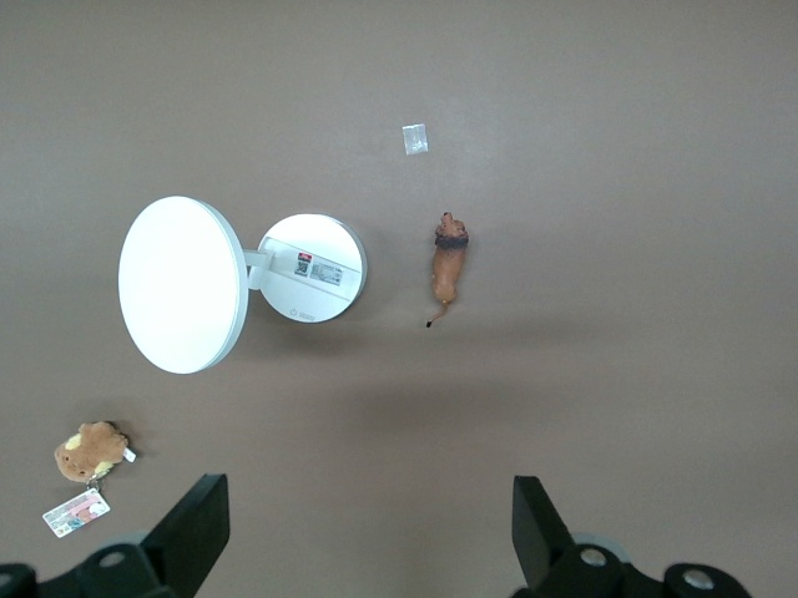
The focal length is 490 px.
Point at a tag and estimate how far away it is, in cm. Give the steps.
Pixel: (76, 512)
Edges: (50, 527), (103, 498)
Span in pixels = sqrt((103 - 50)^2 + (527 - 498)^2) = 60 px
True span ≈ 8.2 cm
Distance from the camera = focal length * true span / span in pixels = 490 * 8.2 / 60 = 67.0 cm
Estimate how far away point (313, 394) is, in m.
0.578
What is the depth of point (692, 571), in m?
0.097
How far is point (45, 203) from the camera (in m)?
0.563
